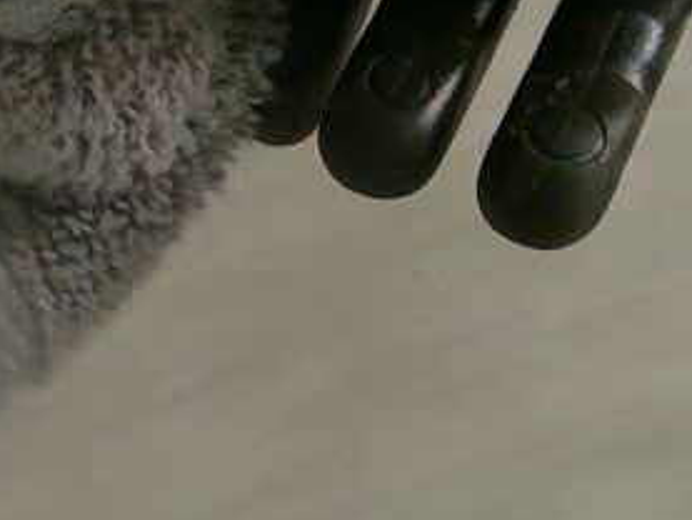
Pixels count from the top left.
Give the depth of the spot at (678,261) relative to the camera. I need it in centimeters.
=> 61 centimetres.
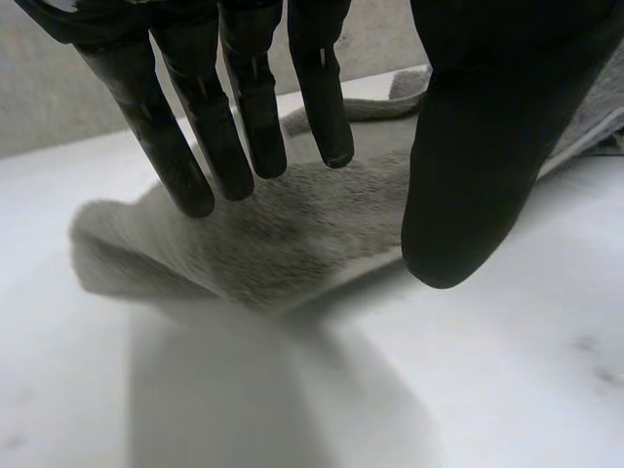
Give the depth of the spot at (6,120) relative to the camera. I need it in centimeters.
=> 58 centimetres.
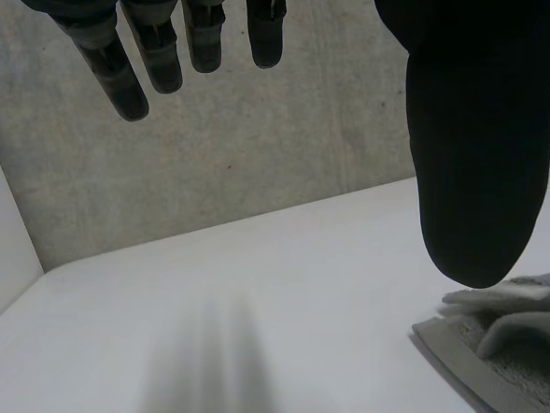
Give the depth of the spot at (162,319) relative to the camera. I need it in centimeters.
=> 44 centimetres.
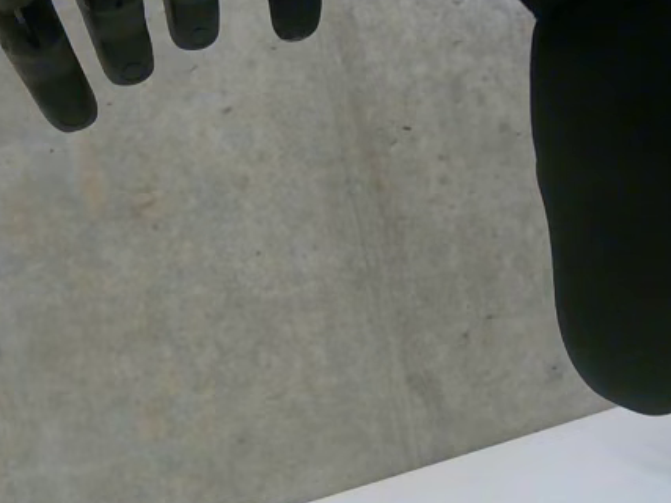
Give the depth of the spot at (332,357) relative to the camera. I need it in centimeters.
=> 76 centimetres.
